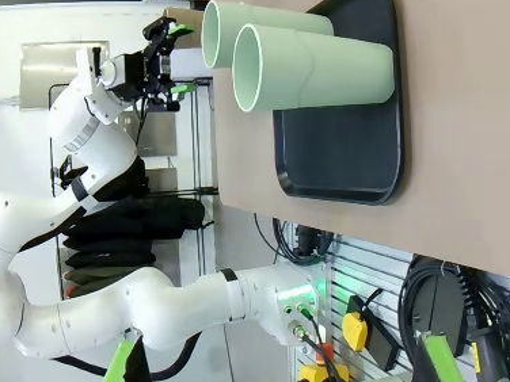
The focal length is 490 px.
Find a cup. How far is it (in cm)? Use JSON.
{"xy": [286, 69], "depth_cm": 44.1}
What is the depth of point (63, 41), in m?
3.75
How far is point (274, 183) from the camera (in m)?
0.84
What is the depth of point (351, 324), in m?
0.85
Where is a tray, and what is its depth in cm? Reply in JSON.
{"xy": [338, 153], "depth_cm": 63.4}
